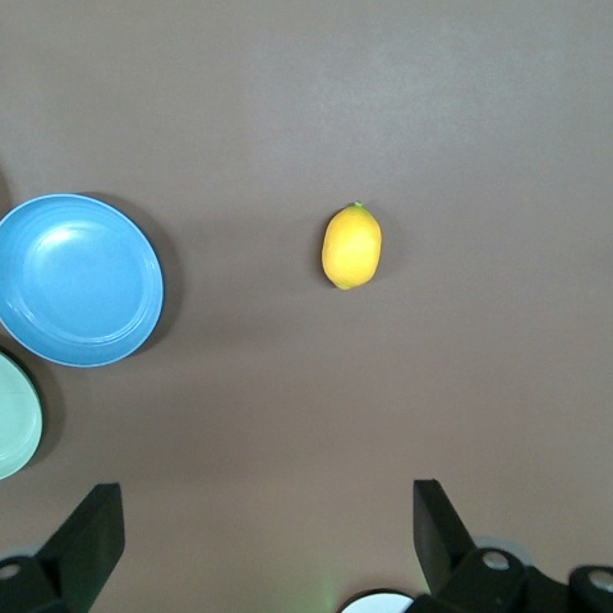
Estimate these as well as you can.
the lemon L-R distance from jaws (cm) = right 6.4
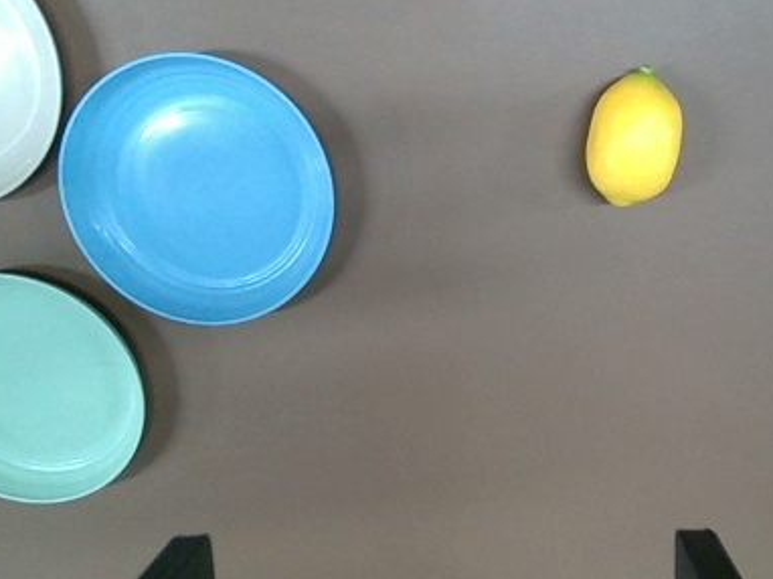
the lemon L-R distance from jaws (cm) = right 10.1
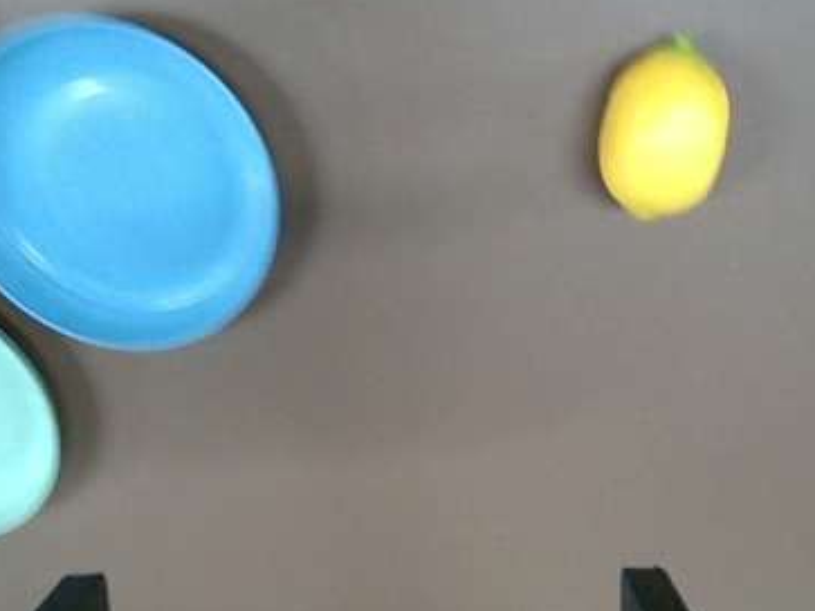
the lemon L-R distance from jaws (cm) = right 12.9
